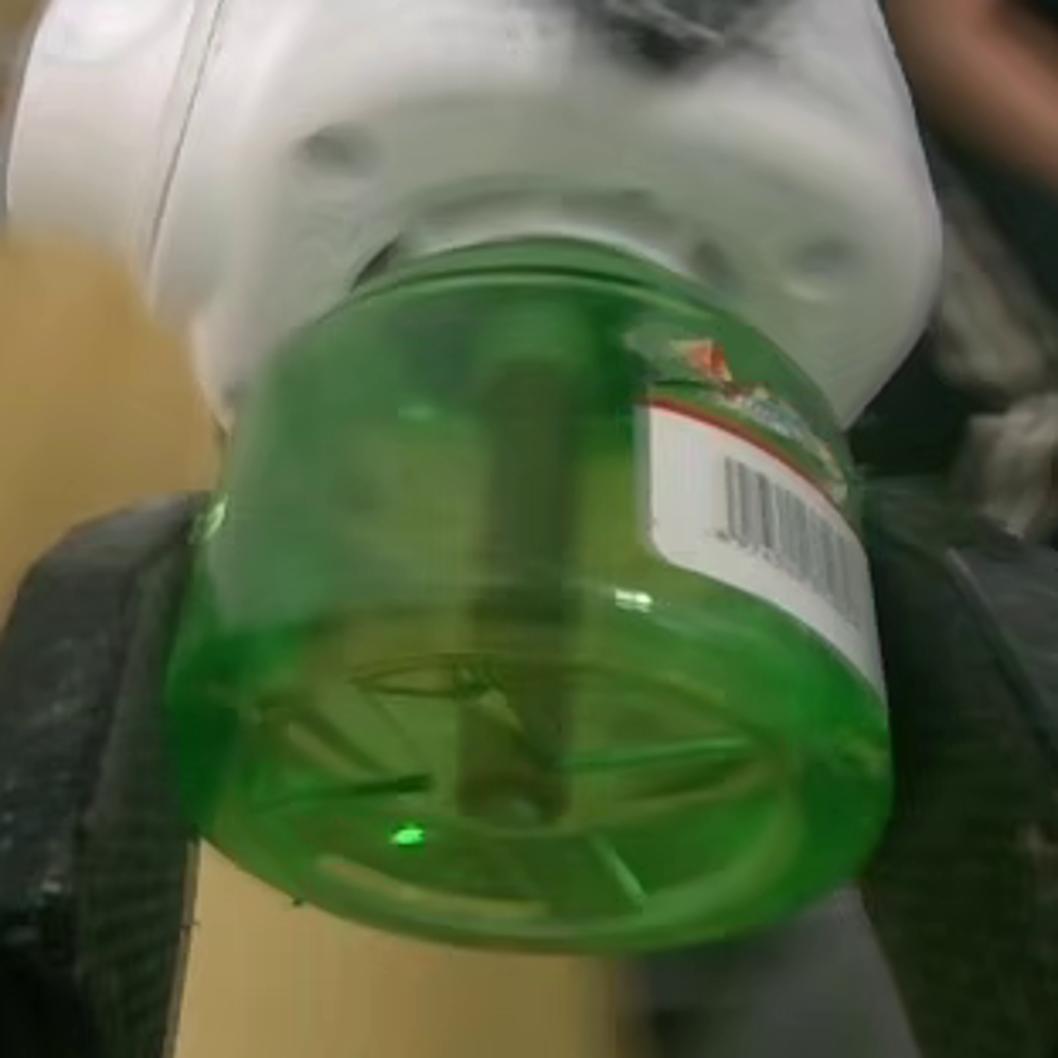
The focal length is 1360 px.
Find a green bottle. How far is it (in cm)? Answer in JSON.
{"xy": [508, 597], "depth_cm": 6.7}
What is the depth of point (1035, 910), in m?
0.064
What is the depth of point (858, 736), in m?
0.072
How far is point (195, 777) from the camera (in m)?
0.078
